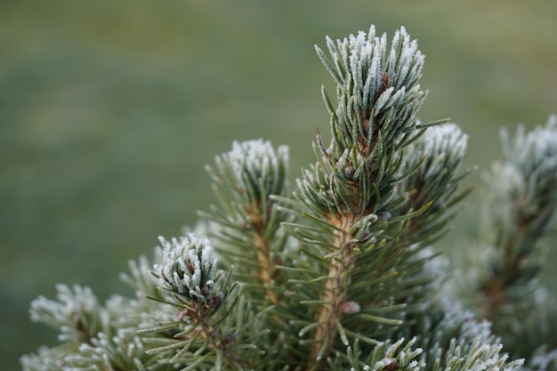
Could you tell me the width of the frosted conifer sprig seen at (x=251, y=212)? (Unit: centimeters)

2.7

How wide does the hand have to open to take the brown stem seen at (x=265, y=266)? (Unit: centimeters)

0.4

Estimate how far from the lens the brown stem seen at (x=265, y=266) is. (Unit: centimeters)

30.3

